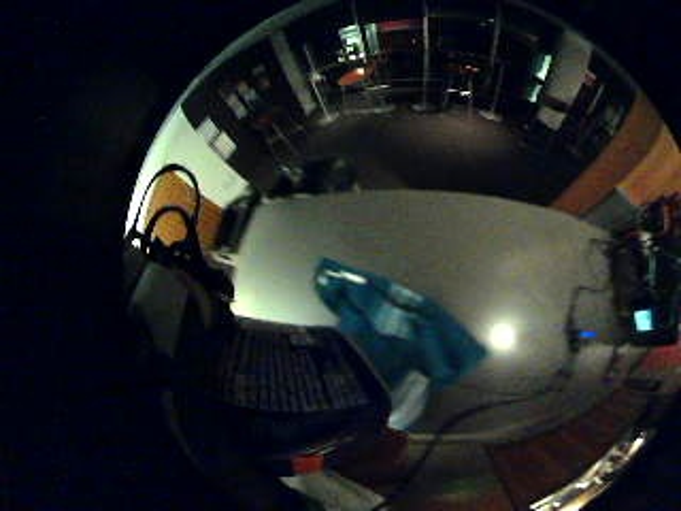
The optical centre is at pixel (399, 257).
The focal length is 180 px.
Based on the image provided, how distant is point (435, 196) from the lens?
17.39 inches

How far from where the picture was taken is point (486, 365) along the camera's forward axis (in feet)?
0.987

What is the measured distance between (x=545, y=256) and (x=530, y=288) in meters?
0.105

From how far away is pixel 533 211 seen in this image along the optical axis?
0.395 metres

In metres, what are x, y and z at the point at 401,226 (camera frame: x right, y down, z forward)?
(0.004, -0.076, 0.427)

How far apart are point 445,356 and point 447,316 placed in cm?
8.4

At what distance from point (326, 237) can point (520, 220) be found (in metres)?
0.532

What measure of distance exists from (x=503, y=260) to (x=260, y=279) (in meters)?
0.714

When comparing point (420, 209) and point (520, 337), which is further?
point (420, 209)

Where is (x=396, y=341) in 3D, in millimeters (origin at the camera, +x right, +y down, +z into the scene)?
(-5, 168, 324)

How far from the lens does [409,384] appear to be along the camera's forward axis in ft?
0.893

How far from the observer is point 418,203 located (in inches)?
17.38

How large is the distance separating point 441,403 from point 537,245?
450 mm

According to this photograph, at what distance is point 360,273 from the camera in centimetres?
40.1

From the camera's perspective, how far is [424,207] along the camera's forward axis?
0.435 meters

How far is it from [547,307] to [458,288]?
24.9 centimetres

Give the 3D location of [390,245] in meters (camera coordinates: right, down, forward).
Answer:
(-0.021, -0.028, 0.414)

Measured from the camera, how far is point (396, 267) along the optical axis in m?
0.396

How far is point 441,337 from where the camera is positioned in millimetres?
316
